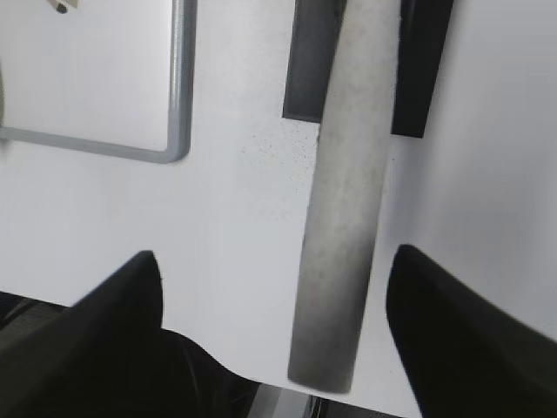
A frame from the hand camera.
**From the camera, how far is the handle at [344, 219]? (in meters) No need to be exact. Reply in plain English.**
Somewhere near 0.11 m.

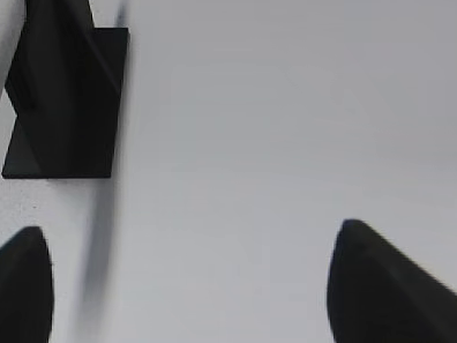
**From the camera, how far is the stand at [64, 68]? (in meters) No need to be exact. Reply in plain English.**
Somewhere near 0.39 m.

